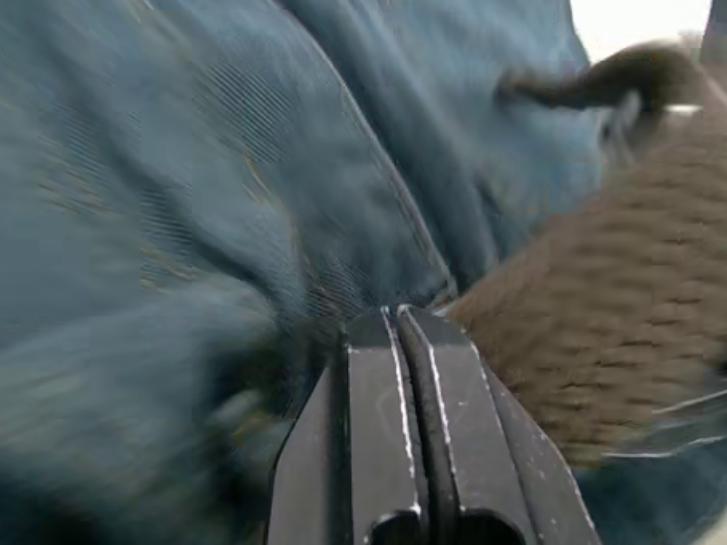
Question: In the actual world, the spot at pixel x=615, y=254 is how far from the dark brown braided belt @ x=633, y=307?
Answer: About 0.9cm

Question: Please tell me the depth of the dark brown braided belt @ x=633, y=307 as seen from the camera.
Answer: About 9.2cm

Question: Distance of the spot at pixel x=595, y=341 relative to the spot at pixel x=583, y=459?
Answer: About 1.7cm

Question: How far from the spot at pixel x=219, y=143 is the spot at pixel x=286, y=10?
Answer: About 5.4cm

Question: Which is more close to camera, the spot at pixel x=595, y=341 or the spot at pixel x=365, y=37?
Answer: The spot at pixel x=595, y=341

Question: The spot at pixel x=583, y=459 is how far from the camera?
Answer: About 9.0cm

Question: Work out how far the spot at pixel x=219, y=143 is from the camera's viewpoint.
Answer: About 12.2cm

